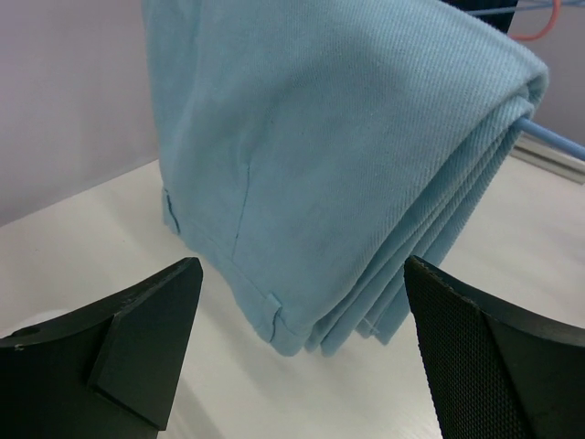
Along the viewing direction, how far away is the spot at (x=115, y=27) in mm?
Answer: 548
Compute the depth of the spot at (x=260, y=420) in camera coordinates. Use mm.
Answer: 366
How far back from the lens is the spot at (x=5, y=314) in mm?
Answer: 449
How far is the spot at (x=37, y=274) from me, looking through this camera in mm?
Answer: 493
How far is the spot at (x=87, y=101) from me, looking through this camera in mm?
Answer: 574
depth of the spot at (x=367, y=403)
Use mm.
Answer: 379
